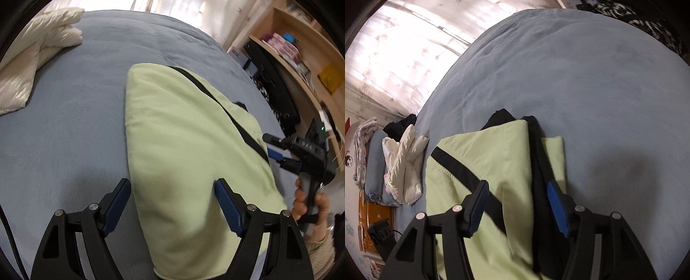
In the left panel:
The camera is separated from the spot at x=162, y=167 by 116 millimetres.
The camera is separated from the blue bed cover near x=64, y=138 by 126 millimetres.
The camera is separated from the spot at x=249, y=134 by 228 millimetres.
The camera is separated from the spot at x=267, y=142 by 217 millimetres.
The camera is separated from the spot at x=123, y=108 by 180 millimetres.
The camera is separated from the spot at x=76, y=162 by 123 millimetres.
